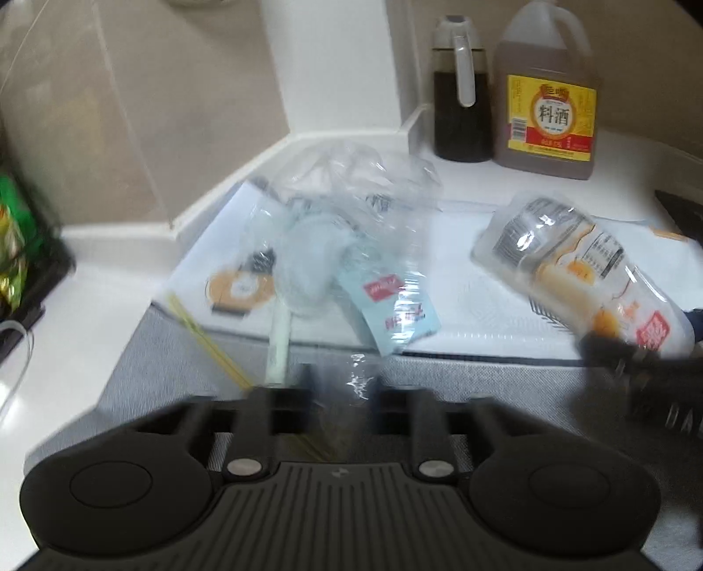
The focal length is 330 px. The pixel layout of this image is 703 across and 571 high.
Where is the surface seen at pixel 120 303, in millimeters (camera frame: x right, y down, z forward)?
(-232, 12, 285)

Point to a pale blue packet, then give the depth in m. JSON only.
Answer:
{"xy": [396, 316], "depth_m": 0.182}

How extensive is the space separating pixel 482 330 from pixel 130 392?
232 mm

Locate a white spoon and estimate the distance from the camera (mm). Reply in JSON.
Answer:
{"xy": [279, 343], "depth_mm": 203}

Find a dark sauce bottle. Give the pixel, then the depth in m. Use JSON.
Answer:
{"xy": [462, 96], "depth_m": 0.308}

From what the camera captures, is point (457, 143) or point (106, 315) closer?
point (106, 315)

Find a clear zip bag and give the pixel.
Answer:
(351, 210)

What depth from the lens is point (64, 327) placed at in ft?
0.905

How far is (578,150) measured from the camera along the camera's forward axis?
0.294 meters

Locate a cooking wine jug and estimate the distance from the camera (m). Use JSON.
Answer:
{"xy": [549, 88], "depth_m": 0.261}

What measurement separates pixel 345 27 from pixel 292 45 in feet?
0.228

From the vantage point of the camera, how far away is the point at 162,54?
0.626 ft

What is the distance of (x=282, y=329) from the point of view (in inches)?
8.31

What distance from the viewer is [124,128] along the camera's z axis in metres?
0.191

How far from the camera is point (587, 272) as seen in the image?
15.9 cm

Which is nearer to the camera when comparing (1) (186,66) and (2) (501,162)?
(1) (186,66)

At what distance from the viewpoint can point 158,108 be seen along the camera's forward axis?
0.210 m

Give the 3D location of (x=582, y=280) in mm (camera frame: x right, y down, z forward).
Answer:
(144, -7, 158)

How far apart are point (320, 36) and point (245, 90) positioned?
0.354 feet

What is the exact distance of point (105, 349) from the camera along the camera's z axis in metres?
0.237

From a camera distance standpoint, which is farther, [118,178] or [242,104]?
[242,104]

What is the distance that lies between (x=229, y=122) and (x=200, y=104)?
0.044m
